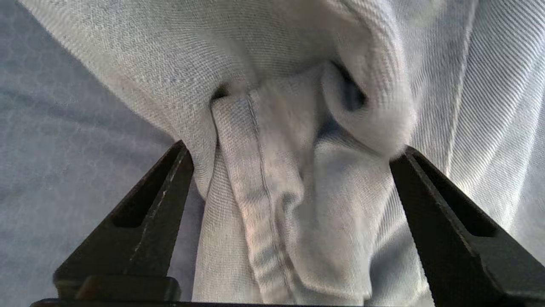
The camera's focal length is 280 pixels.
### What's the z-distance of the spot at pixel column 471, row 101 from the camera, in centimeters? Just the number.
13.1

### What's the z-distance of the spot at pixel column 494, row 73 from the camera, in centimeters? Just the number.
12.4

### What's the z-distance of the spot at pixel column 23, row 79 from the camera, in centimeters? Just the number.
12.2

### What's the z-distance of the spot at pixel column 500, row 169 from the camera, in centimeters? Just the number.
16.2

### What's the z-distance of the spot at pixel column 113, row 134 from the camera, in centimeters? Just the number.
13.4

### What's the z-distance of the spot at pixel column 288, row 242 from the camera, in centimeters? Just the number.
13.5

